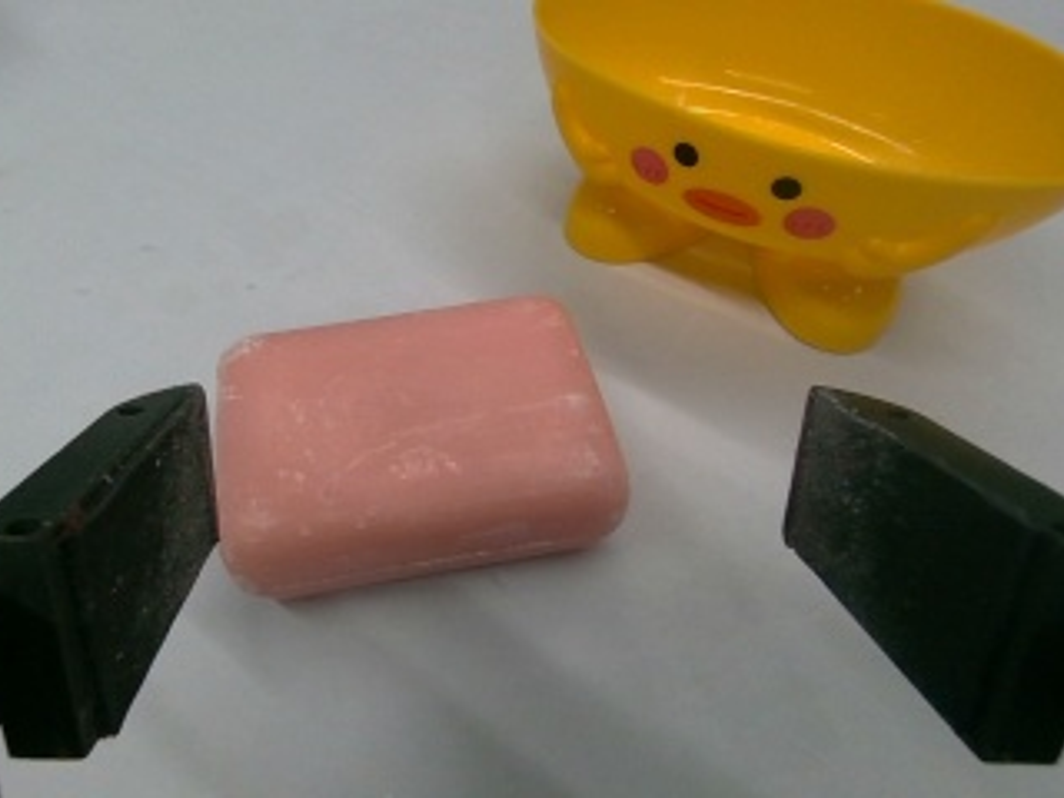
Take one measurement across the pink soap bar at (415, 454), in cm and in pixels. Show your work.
Real size: about 5.2 cm
Edges: (394, 317), (433, 570)
Apparent size = sqrt((433 - 394)^2 + (570 - 317)^2) = 256 px
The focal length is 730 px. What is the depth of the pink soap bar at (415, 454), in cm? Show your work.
Distance = focal length * real size / apparent size = 730 * 5.2 / 256 = 14.8 cm
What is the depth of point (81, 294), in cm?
20.2
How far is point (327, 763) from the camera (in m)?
0.130
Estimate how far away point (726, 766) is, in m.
0.127
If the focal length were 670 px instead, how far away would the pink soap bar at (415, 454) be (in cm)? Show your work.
Distance = focal length * real size / apparent size = 670 * 5.2 / 256 = 13.6 cm
